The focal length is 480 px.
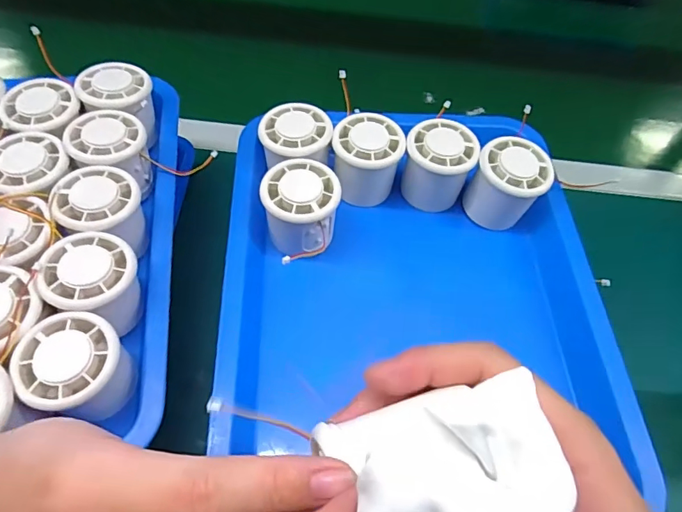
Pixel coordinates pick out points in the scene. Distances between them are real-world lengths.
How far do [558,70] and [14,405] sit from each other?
1221 millimetres

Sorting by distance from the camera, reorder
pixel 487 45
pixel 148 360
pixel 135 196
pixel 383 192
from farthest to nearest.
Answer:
pixel 487 45
pixel 383 192
pixel 135 196
pixel 148 360

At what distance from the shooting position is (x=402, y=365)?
17.3 centimetres

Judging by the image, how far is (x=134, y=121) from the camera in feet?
1.215

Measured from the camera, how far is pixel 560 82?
1.133 metres

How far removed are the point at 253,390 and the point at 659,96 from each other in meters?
1.110

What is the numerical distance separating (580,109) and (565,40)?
163 millimetres

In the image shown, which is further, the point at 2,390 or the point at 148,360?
the point at 148,360

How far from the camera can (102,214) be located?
1.060ft

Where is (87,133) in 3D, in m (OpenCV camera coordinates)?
(-0.188, -0.091, 0.356)

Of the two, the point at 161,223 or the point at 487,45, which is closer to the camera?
the point at 161,223

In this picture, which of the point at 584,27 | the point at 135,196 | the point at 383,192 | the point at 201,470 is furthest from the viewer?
the point at 584,27

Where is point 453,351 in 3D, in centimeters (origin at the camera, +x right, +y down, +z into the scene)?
(4.1, 3.5, 17.4)

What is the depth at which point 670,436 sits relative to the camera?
39.8 cm

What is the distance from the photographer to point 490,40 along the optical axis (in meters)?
1.148

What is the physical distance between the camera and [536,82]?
1.157m

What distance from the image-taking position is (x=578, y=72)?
3.635 ft

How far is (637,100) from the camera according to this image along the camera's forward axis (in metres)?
1.057

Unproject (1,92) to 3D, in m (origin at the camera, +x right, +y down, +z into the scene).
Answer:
(-0.268, -0.129, 0.377)

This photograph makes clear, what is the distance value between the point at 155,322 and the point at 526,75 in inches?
44.17

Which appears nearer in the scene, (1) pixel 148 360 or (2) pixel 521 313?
(1) pixel 148 360

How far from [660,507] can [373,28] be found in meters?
1.221

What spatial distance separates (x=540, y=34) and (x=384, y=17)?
377mm
